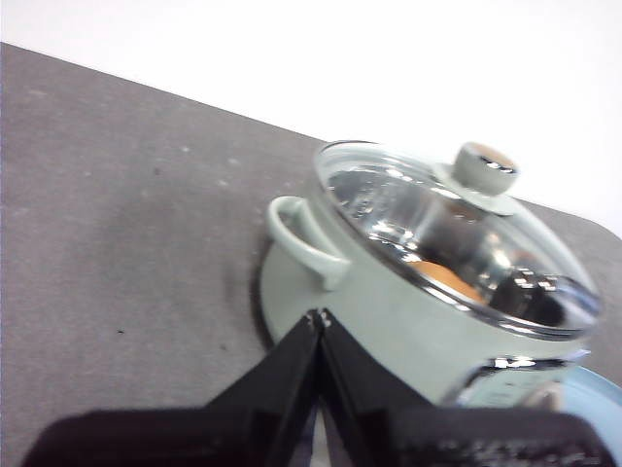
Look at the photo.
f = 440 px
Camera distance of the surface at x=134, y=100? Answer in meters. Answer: 0.653 meters.
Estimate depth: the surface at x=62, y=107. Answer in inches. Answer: 21.8 inches.
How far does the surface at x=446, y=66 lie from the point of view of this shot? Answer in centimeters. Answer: 78.1 centimeters.
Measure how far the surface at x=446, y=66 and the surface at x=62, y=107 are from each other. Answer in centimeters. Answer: 60.6 centimeters.
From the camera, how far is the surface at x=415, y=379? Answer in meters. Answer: 0.263 meters.
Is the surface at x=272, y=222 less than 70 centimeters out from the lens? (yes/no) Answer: Yes.
